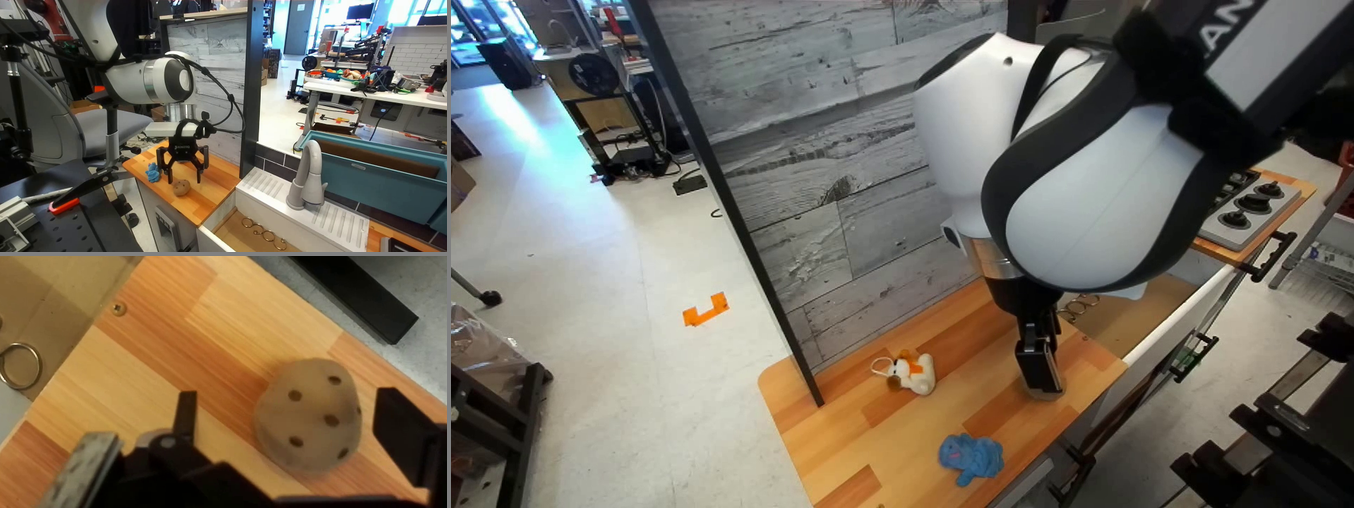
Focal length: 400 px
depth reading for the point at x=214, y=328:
8.3 inches
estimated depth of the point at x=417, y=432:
5.2 inches
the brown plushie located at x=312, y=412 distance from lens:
7.8 inches
